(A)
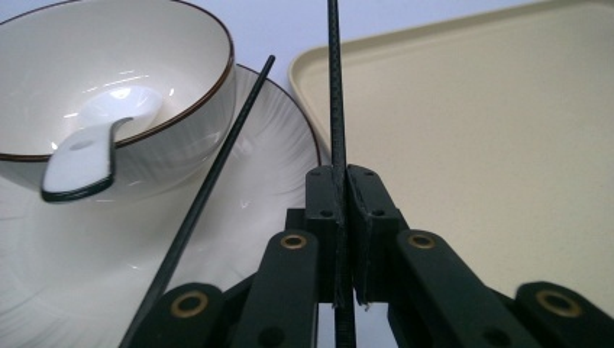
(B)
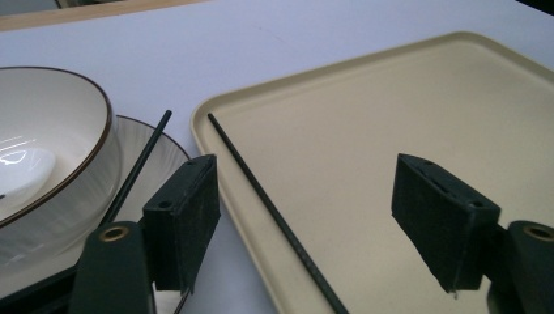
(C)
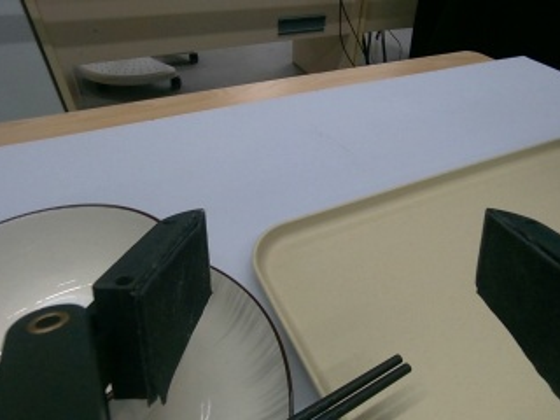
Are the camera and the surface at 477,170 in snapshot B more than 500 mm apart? no
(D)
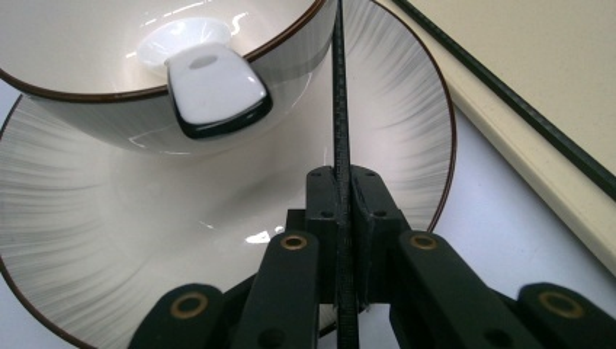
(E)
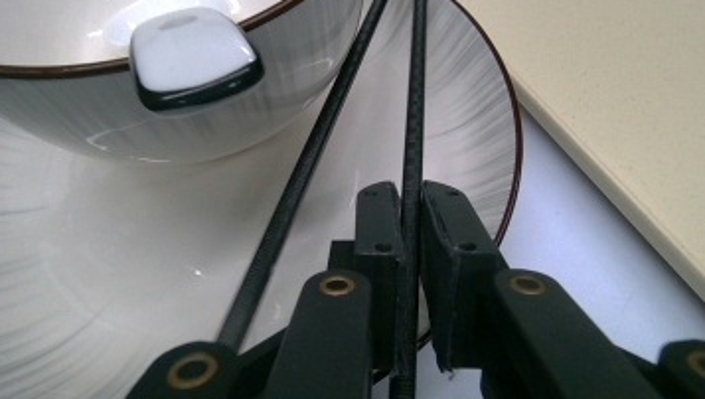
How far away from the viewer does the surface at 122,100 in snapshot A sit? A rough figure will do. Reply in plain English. The camera's distance to the surface at 122,100 in snapshot A comes out to 177 mm.
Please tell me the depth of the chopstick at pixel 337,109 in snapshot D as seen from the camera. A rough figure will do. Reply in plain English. The estimated depth of the chopstick at pixel 337,109 in snapshot D from the camera is 109 mm.
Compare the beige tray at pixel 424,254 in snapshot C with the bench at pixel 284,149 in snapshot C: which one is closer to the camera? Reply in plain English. Between the beige tray at pixel 424,254 in snapshot C and the bench at pixel 284,149 in snapshot C, the one closer to the camera is the beige tray.
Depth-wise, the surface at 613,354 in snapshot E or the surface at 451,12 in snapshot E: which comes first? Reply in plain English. Of the surface at 613,354 in snapshot E and the surface at 451,12 in snapshot E, nearest the camera position is the surface at 613,354 in snapshot E.
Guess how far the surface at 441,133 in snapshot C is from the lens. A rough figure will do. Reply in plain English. The surface at 441,133 in snapshot C lies at roughly 399 mm from the camera.
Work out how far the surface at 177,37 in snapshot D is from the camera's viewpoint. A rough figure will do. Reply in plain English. The estimated depth of the surface at 177,37 in snapshot D from the camera is 145 mm.
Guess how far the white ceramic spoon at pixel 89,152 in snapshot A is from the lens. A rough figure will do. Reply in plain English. The depth of the white ceramic spoon at pixel 89,152 in snapshot A is 90 mm.
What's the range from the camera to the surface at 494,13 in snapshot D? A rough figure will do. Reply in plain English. The surface at 494,13 in snapshot D sits 183 mm from the camera.
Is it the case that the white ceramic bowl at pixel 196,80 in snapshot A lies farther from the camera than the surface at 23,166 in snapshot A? yes
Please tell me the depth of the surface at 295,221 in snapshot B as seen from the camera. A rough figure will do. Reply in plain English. The distance between the lens and the surface at 295,221 in snapshot B is 184 mm.
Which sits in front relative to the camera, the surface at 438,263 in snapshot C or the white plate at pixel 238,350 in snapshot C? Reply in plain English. Of the surface at 438,263 in snapshot C and the white plate at pixel 238,350 in snapshot C, the camera is closer to the white plate at pixel 238,350 in snapshot C.
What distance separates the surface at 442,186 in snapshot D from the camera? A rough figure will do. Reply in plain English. The camera is separated from the surface at 442,186 in snapshot D by 108 mm.
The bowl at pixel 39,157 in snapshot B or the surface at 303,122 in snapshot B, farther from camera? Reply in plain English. When the bowl at pixel 39,157 in snapshot B and the surface at 303,122 in snapshot B are compared by camera distance, the farther is the surface at 303,122 in snapshot B.
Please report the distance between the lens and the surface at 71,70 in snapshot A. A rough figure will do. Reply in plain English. The depth of the surface at 71,70 in snapshot A is 163 mm.
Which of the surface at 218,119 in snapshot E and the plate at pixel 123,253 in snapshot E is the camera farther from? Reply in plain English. Checking the surface at 218,119 in snapshot E against the plate at pixel 123,253 in snapshot E, the farther from the camera turns out to be the plate at pixel 123,253 in snapshot E.
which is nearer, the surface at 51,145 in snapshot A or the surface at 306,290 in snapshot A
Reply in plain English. Of the surface at 51,145 in snapshot A and the surface at 306,290 in snapshot A, the one in front from the camera's view is the surface at 306,290 in snapshot A.
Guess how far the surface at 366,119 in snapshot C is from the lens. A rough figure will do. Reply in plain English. Looking through the camera, the surface at 366,119 in snapshot C is about 419 mm away.
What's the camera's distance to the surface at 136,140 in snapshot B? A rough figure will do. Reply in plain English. Relative to the camera, the surface at 136,140 in snapshot B sits at a depth of 191 mm.
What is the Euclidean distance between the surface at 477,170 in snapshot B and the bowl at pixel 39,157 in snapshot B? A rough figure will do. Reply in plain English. Between the surface at 477,170 in snapshot B and the bowl at pixel 39,157 in snapshot B, the distance is 306 mm.
